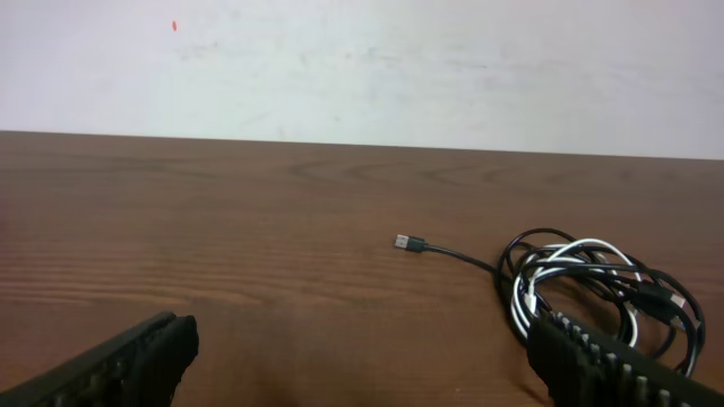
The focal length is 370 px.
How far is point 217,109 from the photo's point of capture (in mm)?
557

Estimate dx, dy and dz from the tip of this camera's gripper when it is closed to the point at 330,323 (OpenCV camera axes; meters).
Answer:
(-0.027, 0.064, 0.206)

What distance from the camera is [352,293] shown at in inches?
13.07

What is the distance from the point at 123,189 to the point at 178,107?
168 millimetres

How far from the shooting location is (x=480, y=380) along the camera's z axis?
0.882 feet

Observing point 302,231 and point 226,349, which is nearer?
point 226,349

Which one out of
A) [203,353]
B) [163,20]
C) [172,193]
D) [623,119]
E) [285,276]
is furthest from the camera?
[623,119]

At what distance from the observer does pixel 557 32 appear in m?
0.55

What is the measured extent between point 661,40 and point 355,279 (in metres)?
0.62

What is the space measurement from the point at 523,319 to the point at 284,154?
1.316 ft

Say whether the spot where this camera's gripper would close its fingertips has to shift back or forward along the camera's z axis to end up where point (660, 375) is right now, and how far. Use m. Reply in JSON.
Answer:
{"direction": "back", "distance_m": 0.032}

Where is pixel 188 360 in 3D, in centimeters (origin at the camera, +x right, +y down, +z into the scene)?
(-4.4, 3.9, 9.1)

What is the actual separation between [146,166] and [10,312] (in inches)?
9.83

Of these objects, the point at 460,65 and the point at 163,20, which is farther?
the point at 460,65

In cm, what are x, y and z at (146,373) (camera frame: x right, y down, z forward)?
(-4.3, 3.4, 7.2)

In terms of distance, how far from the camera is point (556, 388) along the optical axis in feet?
0.27

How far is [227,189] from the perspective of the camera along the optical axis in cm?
46.2

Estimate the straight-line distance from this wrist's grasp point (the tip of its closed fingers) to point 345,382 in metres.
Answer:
0.19

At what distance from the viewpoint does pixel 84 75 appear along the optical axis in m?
0.52

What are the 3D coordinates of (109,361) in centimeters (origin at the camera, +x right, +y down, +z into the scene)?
(-4.6, 2.8, 6.5)

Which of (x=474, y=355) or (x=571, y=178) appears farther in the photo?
(x=571, y=178)

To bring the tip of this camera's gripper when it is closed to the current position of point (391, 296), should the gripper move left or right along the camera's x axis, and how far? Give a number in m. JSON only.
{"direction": "right", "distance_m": 0.025}

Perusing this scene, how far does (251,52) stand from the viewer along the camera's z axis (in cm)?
51.9

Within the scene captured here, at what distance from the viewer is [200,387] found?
0.812 feet

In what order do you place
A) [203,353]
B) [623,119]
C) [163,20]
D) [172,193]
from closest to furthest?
[203,353] < [172,193] < [163,20] < [623,119]

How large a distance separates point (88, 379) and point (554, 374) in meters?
0.09

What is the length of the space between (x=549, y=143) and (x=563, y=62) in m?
0.13
